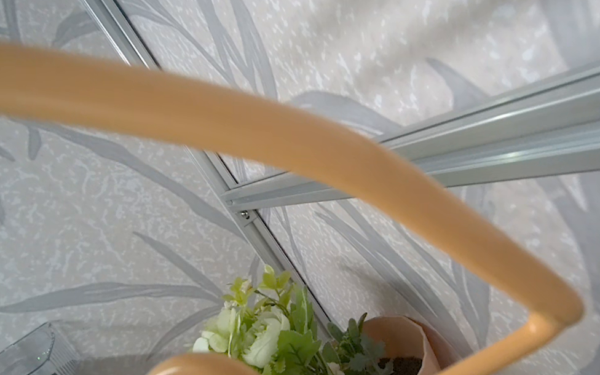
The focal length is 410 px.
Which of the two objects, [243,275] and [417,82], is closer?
[417,82]

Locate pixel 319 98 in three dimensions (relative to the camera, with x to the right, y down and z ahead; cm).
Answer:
(2.0, -6.9, 36.8)

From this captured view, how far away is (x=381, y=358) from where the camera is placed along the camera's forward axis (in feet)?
1.613

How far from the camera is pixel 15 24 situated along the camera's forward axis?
2.140 feet

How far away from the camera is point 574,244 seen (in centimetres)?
21.7

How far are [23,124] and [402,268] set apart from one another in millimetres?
540

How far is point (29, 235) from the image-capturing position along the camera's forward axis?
25.05 inches

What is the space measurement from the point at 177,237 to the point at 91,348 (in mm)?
188

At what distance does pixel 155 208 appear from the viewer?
69.0 cm

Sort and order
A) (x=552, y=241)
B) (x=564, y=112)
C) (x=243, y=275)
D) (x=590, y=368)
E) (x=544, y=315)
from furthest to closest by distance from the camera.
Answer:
(x=243, y=275), (x=590, y=368), (x=552, y=241), (x=564, y=112), (x=544, y=315)

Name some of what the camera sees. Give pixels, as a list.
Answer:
- orange hanger (246, 125)

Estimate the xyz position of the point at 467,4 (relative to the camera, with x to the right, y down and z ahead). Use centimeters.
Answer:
(8.4, -8.4, 20.5)

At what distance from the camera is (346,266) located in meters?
0.534

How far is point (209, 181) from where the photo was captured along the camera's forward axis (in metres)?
0.713

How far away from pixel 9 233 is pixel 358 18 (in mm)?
570

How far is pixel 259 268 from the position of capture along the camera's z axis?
736 mm

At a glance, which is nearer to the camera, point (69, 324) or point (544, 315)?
point (544, 315)

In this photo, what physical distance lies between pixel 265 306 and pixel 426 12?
0.274 metres
